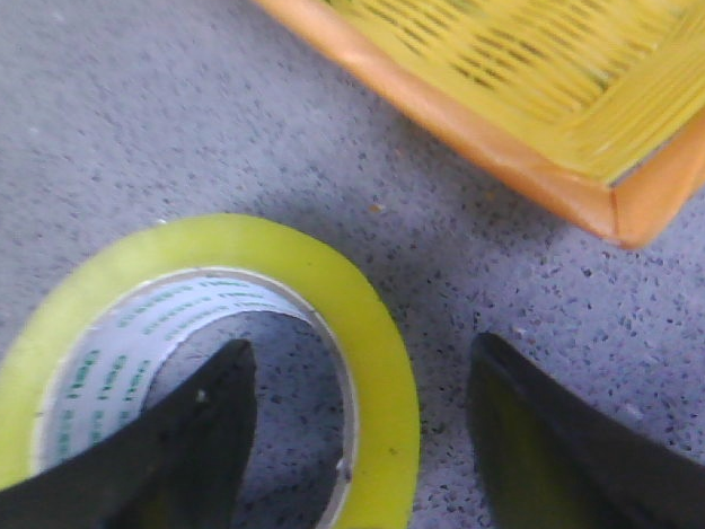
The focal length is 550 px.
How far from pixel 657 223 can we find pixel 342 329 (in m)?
0.074

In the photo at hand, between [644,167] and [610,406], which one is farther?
[610,406]

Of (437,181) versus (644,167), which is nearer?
(644,167)

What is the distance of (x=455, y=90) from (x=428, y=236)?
0.055m

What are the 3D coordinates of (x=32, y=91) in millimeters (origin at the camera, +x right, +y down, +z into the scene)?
(-131, -71, 229)

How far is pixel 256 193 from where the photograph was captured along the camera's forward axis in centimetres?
20.3

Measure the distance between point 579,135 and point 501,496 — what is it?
0.114m

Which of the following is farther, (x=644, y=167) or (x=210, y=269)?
(x=210, y=269)

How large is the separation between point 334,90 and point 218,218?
3.25 inches

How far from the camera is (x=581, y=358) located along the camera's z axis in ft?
0.571

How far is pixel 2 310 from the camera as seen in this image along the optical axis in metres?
0.203

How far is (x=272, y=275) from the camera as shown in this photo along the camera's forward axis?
0.483 feet

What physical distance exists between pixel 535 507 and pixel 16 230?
206mm

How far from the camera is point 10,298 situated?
0.669 feet

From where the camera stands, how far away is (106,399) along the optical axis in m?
0.164

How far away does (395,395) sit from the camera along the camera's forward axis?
134 mm

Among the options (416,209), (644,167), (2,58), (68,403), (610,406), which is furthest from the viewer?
(2,58)

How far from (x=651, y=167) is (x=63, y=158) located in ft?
0.666

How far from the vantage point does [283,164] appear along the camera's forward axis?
20.5cm

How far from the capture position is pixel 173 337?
187 mm

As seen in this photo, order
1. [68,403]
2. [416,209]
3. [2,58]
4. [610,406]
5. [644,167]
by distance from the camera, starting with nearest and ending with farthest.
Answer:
[644,167], [68,403], [610,406], [416,209], [2,58]

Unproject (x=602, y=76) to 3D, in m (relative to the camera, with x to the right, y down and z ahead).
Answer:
(0.086, -0.064, 0.189)

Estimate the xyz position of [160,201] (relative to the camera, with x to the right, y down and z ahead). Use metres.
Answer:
(-0.071, -0.024, 0.207)
